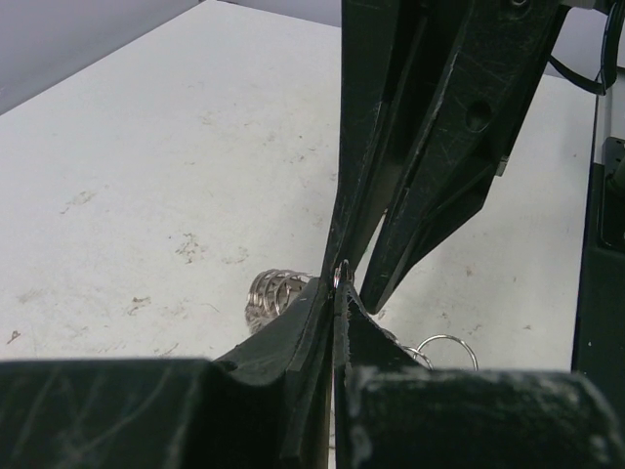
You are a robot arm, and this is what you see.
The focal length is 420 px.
- I want to know how far point (x=376, y=75) is from the camera.
- Somewhere near 0.141 metres.
- If you measured straight from point (x=392, y=63) to point (x=48, y=288) with a ruler, what would you get?
- About 0.375 metres.
- Estimate how far from the lens point (x=22, y=259) is.
- Depth: 0.412 metres.
- Distance from point (x=376, y=75) to point (x=15, y=320)?
- Looks like 0.373 metres.
- Along the viewing direction, how far away is point (x=348, y=72)?
- 0.146 metres from the camera.
- Which one is farther, camera-wise: point (x=392, y=63) or point (x=15, y=320)?
- Point (x=15, y=320) is the more distant one.
